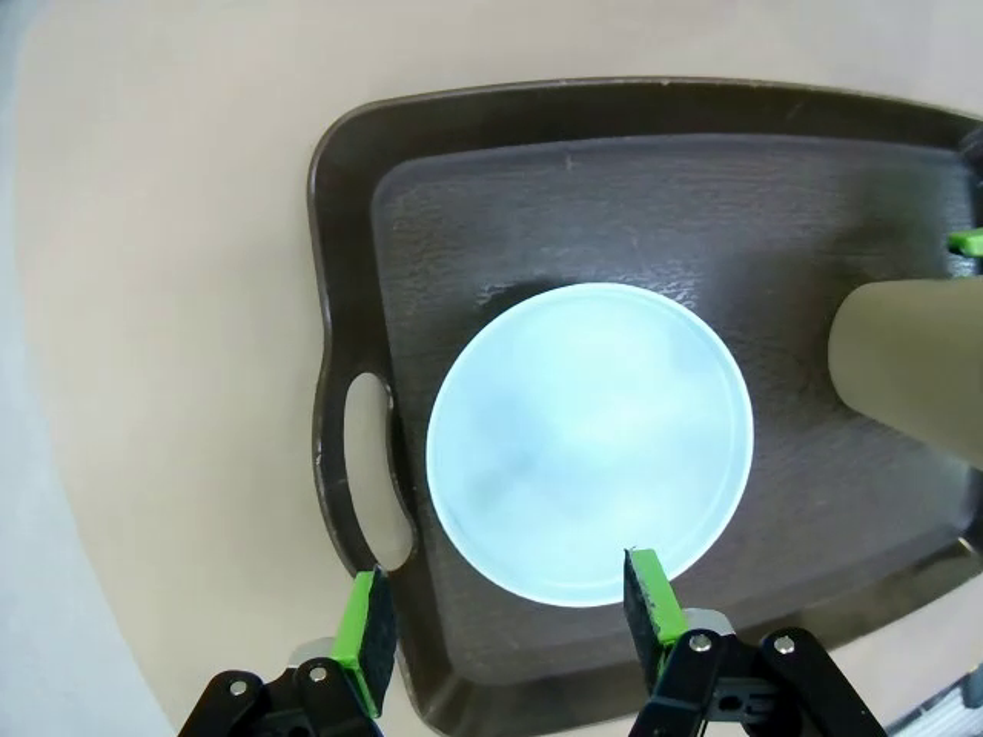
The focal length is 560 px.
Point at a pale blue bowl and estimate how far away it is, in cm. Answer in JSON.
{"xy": [592, 430], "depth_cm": 21.5}
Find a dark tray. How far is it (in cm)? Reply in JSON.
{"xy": [745, 200], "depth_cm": 22.5}
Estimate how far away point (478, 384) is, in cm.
19.0
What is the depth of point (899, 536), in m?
0.262
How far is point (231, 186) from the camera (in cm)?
21.4
